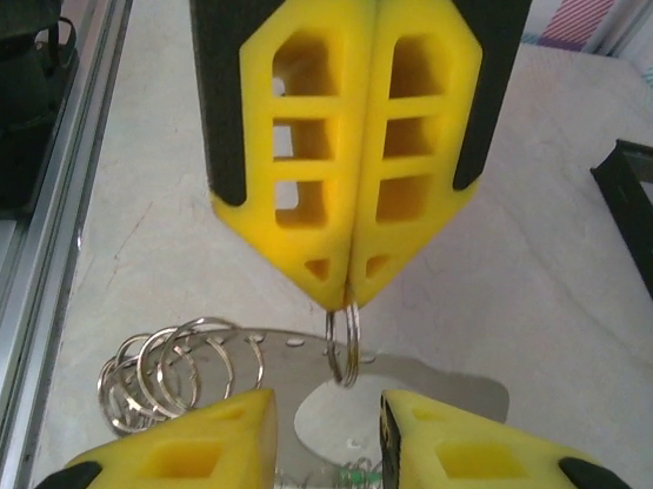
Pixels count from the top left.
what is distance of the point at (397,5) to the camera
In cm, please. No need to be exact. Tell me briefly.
About 7 centimetres.
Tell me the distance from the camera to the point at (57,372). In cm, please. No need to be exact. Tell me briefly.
25 centimetres or so.
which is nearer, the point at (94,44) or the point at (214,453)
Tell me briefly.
Going with the point at (214,453).
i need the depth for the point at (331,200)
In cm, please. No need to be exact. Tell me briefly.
I'd say 8 centimetres.
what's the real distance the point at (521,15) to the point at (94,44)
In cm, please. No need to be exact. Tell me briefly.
Around 47 centimetres, point to point.
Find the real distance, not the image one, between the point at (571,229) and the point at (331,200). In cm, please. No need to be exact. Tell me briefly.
Looks like 41 centimetres.
